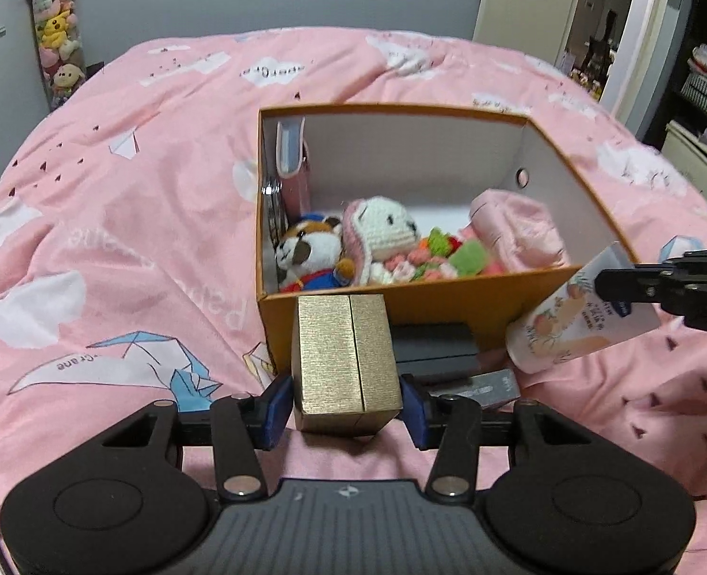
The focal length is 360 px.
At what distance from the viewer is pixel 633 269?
0.484 feet

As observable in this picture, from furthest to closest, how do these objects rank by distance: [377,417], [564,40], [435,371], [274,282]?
[564,40] > [274,282] > [435,371] > [377,417]

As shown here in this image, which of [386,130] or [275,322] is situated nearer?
[275,322]

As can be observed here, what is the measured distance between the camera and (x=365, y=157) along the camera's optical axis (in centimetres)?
36.2

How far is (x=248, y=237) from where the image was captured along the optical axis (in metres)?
0.32

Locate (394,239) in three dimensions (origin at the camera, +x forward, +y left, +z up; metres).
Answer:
(0.262, -0.030, 0.036)

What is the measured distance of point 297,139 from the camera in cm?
28.7

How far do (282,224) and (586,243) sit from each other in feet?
0.94

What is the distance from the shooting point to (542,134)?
12.70 inches

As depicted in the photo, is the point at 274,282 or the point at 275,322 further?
the point at 274,282

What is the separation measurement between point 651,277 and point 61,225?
1.443 feet

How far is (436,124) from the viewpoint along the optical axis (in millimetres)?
337

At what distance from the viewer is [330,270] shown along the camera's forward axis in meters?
0.27

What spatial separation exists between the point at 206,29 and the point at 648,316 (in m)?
2.14

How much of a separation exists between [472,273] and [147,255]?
10.16 inches

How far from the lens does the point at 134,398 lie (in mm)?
148

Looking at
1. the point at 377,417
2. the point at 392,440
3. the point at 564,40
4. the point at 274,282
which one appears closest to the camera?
the point at 377,417

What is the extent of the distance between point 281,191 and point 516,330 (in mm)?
221

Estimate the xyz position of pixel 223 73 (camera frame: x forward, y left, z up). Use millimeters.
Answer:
(570, 251, 420)

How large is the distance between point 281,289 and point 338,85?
0.44 meters

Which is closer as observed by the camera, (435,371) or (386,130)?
(435,371)

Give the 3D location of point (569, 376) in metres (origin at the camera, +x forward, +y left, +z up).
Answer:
(0.252, -0.182, -0.073)

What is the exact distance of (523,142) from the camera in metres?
0.36
